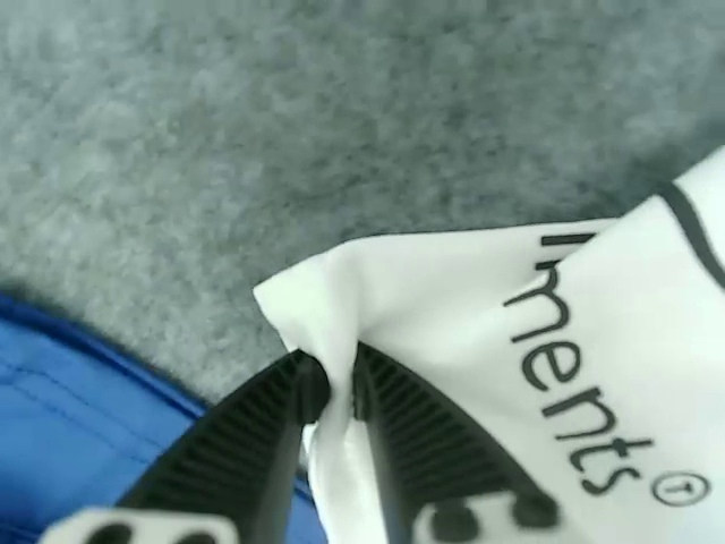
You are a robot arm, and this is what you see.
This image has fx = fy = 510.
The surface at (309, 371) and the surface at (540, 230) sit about 59 mm from each other.
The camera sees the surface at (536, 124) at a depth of 109 mm.
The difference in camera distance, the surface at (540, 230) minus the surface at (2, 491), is -21 mm.
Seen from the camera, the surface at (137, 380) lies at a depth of 124 mm.
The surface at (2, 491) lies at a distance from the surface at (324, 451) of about 86 mm.
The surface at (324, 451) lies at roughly 122 mm from the camera.
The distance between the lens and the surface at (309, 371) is 113 mm.
